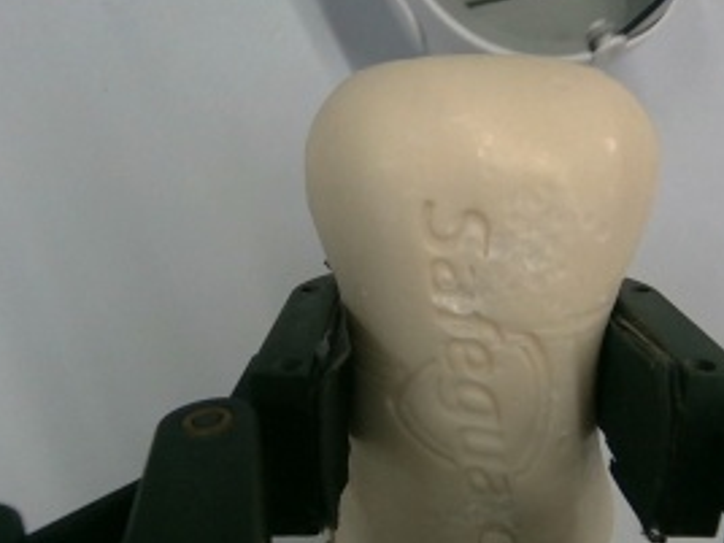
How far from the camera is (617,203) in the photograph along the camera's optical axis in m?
0.08

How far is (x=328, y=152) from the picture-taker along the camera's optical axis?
0.08 m

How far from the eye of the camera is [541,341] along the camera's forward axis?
0.260 feet

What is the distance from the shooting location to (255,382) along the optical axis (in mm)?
74

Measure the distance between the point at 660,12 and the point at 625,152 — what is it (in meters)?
0.16

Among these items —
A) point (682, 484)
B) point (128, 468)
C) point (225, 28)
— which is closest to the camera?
point (682, 484)

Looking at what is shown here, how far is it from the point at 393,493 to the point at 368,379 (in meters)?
0.02

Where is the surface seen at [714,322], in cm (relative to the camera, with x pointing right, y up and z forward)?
(11.6, -1.7, 18.1)

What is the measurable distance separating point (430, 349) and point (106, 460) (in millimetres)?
142

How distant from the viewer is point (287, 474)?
0.247ft

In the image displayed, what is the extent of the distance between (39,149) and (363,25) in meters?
0.12

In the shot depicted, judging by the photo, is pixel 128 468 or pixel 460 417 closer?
pixel 460 417

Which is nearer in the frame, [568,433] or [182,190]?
[568,433]

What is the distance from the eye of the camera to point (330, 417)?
79 mm

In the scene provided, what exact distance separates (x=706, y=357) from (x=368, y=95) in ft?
0.18

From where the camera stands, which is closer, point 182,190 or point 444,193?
point 444,193

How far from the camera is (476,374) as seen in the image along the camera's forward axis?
8.0 centimetres

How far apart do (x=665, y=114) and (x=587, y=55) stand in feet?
0.11

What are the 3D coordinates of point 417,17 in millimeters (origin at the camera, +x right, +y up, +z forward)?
(20, 88, 205)

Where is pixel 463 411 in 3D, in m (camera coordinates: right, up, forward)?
(0.014, -0.020, 0.082)

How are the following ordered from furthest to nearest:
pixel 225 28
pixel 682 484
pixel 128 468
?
1. pixel 225 28
2. pixel 128 468
3. pixel 682 484

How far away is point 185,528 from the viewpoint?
55mm

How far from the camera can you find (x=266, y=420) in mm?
74
